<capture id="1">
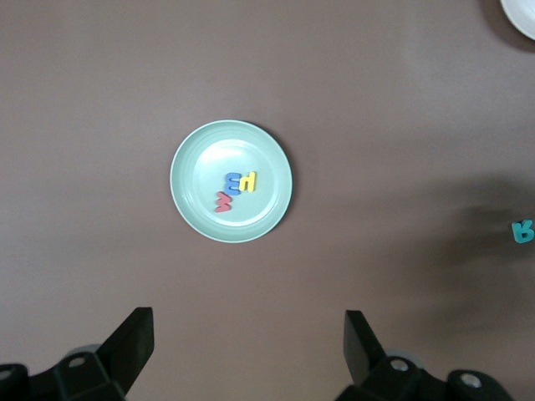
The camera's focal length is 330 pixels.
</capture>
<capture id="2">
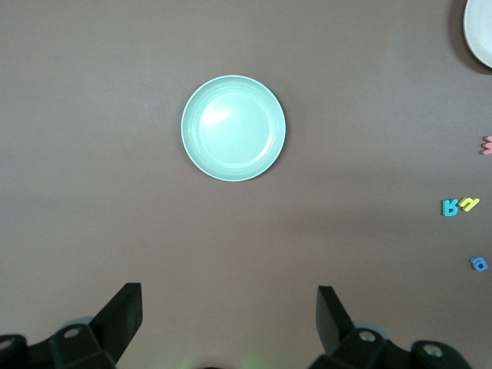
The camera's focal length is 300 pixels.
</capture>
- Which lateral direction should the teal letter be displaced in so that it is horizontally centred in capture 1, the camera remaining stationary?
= left
